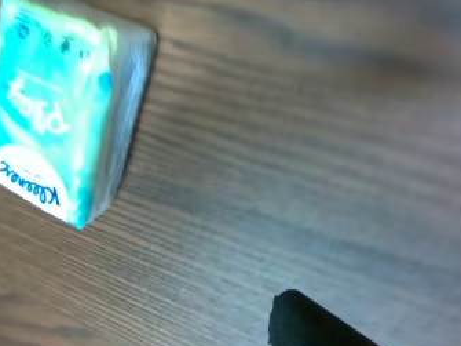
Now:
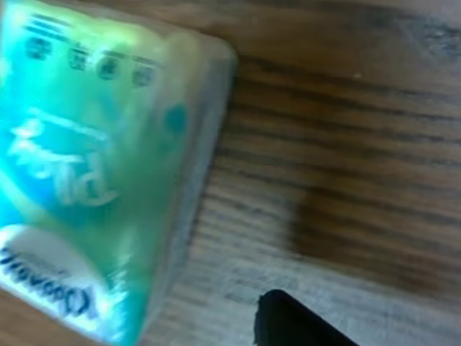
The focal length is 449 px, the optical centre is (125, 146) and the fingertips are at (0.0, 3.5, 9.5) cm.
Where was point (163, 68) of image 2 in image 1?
[96, 48]
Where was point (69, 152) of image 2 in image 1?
[42, 99]
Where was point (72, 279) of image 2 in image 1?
[44, 181]
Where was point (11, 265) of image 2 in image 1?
[7, 172]
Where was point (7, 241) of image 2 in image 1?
[4, 156]
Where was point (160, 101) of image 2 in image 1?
[94, 69]
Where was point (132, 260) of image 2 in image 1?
[81, 169]
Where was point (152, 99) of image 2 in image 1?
[89, 68]
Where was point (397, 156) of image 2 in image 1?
[254, 109]
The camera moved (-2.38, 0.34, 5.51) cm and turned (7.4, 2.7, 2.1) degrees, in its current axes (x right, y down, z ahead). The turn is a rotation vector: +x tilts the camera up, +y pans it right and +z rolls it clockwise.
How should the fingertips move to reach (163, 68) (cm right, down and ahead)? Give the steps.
Same point in image 1: (96, 48)
Lens distortion: small
Corrected for the turn = (96, 48) rotated by (-7.4, -2.7, -2.1) degrees = (73, 109)
Disparity in x = 73 - 163 = -90 px
Pixels from centre = 73 - 125 = -52 px
Depth = (focal length × move right - pixels from centre × move ahead) / disparity = (449 × (-2.38) - (-52) × 5.51) / (-90) = (-1068.62 - (-286.52)) / (-90) = -782.1 / (-90) = 8.7 cm
Right of the camera = (x - centre x) × depth / focal length = (163 - 125) × 8.7 / 449 = 0.7 cm
Down from the camera = (y - centre y) × depth / focal length = (68 - 146) × 8.7 / 449 = -1.5 cm
Offset = (right, down, depth) - fingertips = (0.7, -1.5, 8.7) - (0.0, 3.5, 9.5) = (0.7, -5.0, -0.8) cm
Between the fingers? no
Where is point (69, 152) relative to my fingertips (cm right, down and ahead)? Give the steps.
Same point in image 1: (42, 99)
Lens distortion: small
Corrected for the turn = (42, 99) rotated by (-7.4, -2.7, -2.1) degrees = (20, 160)
Disparity in x = 20 - 69 = -49 px
Pixels from centre = 20 - 125 = -105 px
Depth = (focal length × move right - pixels from centre × move ahead) / disparity = (449 × (-2.38) - (-105) × 5.51) / (-49) = (-1068.62 - (-578.55)) / (-49) = -490.07 / (-49) = 10.0 cm
Right of the camera = (x - centre x) × depth / focal length = (69 - 125) × 10.0 / 449 = -1.2 cm
Down from the camera = (y - centre y) × depth / focal length = (152 - 146) × 10.0 / 449 = 0.1 cm
Offset = (right, down, depth) - fingertips = (-1.2, 0.1, 10.0) - (0.0, 3.5, 9.5) = (-1.2, -3.4, 0.5) cm
Between the fingers? no
